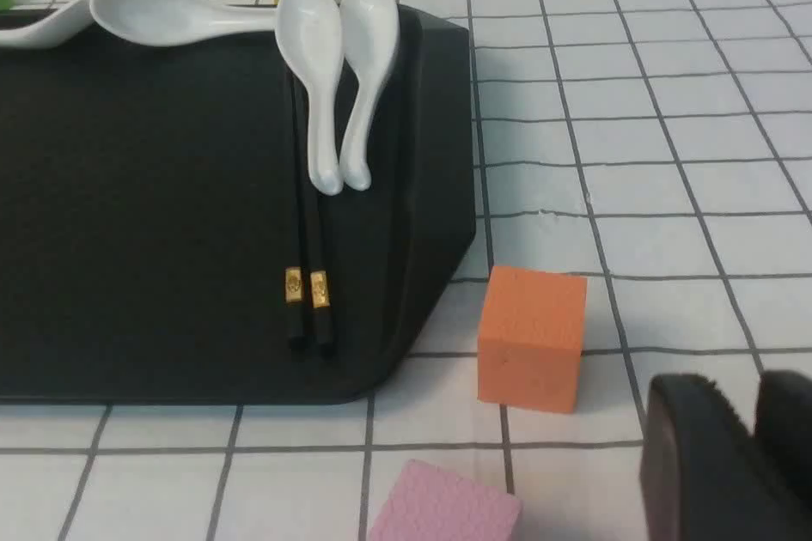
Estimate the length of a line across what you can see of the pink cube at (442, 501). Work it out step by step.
True span ≈ 3.8 cm
Endpoints: (386, 501), (521, 501)
Span in pixels = 521 - 386 = 135 px
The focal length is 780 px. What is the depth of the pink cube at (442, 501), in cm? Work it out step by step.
Distance from the camera = focal length · true span / span in pixels = 780 · 3.8 / 135 = 22.0 cm
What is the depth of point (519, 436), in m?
0.275
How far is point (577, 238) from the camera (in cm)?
34.8
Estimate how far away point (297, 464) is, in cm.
27.1
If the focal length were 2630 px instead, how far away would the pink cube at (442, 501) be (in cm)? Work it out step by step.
Distance from the camera = focal length · true span / span in pixels = 2630 · 3.8 / 135 = 74.0 cm
